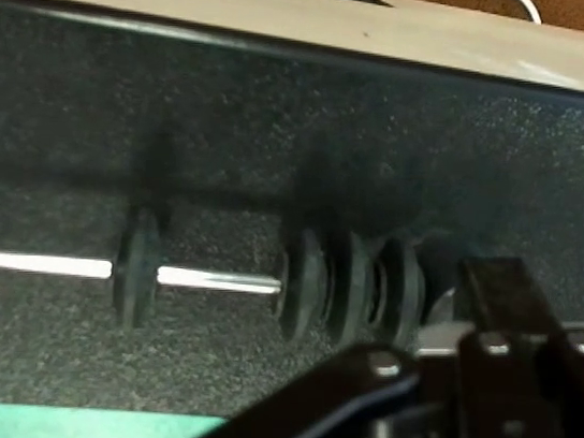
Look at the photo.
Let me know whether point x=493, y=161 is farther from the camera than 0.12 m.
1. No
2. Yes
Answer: 2.
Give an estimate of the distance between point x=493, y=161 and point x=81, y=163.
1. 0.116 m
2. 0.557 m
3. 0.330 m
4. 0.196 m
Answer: 1.
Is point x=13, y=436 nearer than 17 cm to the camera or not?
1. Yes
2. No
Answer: 2.
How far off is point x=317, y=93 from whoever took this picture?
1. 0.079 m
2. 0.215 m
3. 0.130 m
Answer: 2.
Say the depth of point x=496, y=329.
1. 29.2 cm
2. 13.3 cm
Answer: 2.
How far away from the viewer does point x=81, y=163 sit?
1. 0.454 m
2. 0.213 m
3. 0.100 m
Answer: 2.
